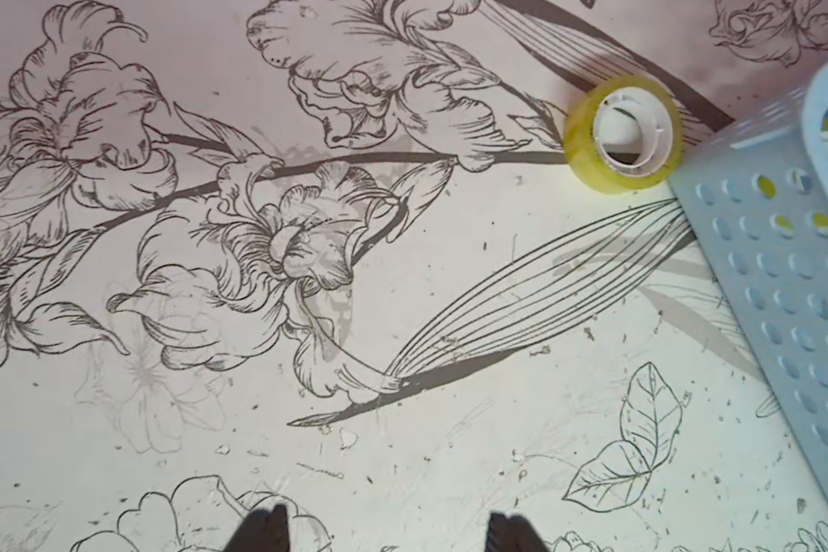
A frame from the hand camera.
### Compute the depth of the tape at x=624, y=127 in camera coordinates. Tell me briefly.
Depth: 25.5 centimetres.

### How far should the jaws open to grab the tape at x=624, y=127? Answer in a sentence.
I'd put it at 4.9 centimetres.

